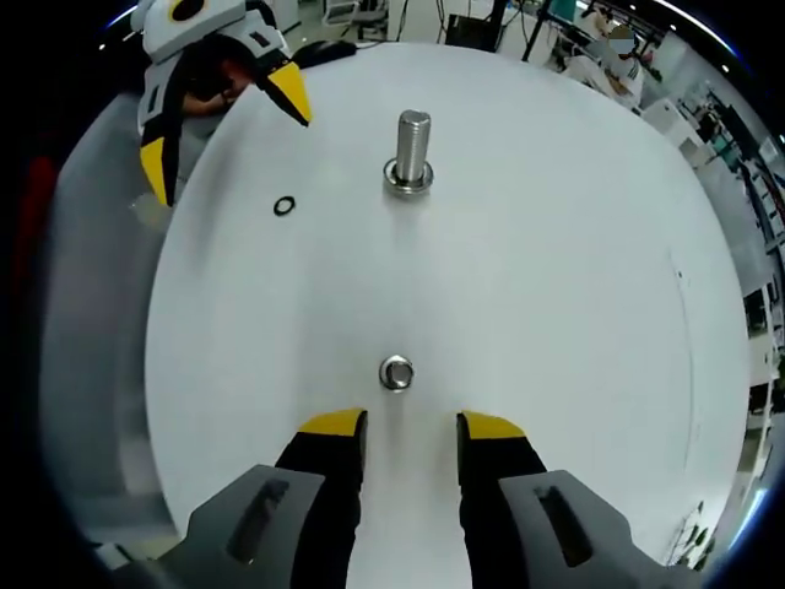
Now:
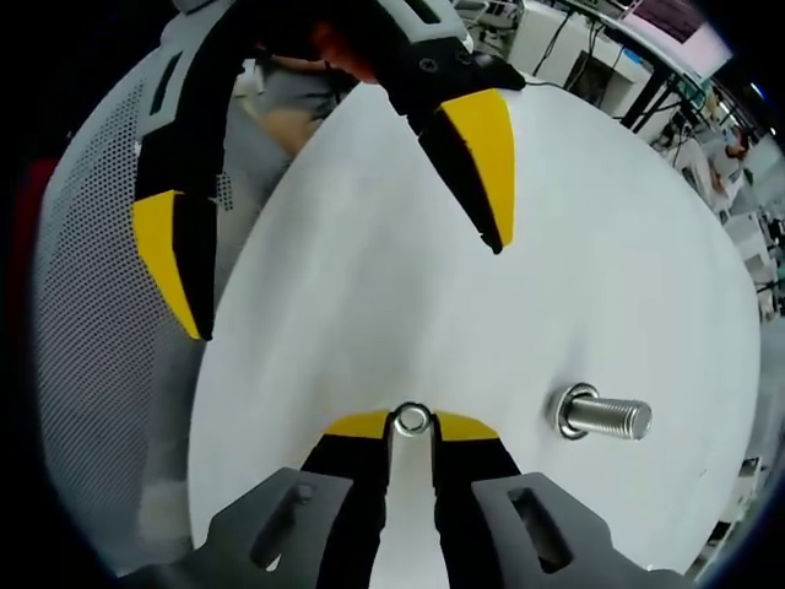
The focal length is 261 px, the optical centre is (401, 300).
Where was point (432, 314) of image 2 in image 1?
[290, 166]
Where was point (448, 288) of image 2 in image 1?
[298, 153]
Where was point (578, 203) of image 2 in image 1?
[393, 91]
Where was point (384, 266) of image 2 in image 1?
[261, 159]
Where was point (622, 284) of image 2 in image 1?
[442, 116]
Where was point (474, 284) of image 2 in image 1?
[314, 145]
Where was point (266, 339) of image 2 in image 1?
[198, 222]
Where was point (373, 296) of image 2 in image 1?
[256, 173]
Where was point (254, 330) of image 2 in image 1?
[191, 223]
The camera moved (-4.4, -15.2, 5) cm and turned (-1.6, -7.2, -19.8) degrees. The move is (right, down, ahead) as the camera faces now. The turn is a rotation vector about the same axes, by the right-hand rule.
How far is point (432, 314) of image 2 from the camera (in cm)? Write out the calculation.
Same point in image 1: (290, 166)
Lens distortion: too large to triangulate
Depth by eye ~ 14.5 cm
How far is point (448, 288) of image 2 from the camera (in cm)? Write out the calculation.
Same point in image 1: (298, 153)
Lens distortion: too large to triangulate
Depth by eye ~ 14.9 cm
